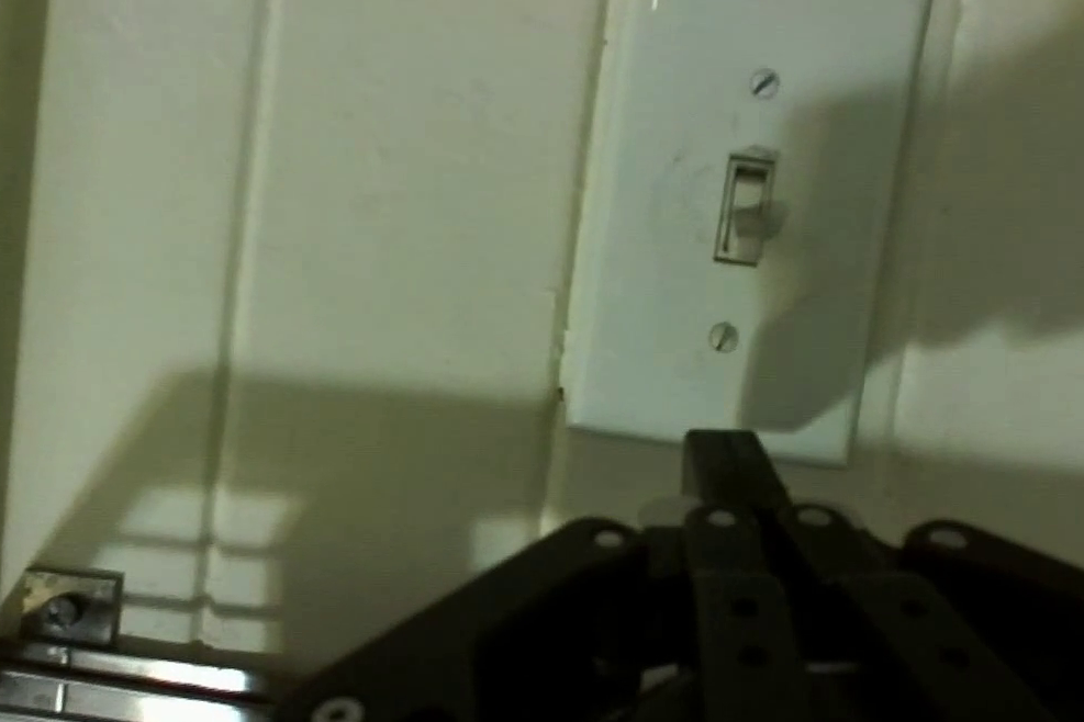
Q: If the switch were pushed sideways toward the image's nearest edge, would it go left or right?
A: Right
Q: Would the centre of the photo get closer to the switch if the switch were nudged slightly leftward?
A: Yes
